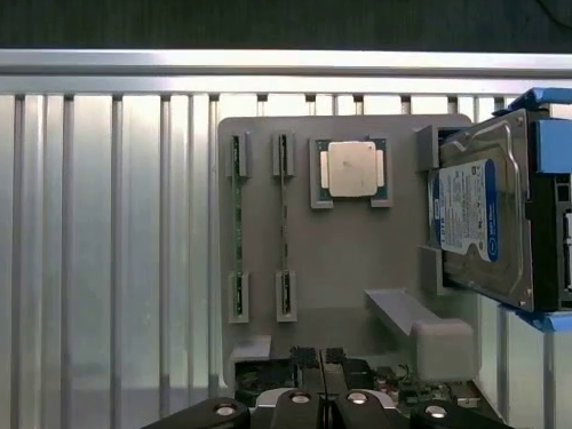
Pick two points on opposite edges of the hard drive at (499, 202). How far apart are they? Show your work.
True size ≈ 10.1 cm
Edges: (496, 118), (503, 302)
Size in pixels = √((503 − 496)² + (302 − 118)²) = 184 px
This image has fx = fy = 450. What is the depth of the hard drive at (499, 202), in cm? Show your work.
Depth = focal length × true size / size in pixels = 450 × 10.1 / 184 = 24.7 cm
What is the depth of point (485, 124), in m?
0.26
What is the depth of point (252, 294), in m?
0.36
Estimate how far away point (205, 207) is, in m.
0.37
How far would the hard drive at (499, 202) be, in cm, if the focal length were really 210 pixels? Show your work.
Depth = focal length × true size / size in pixels = 210 × 10.1 / 184 = 11.5 cm
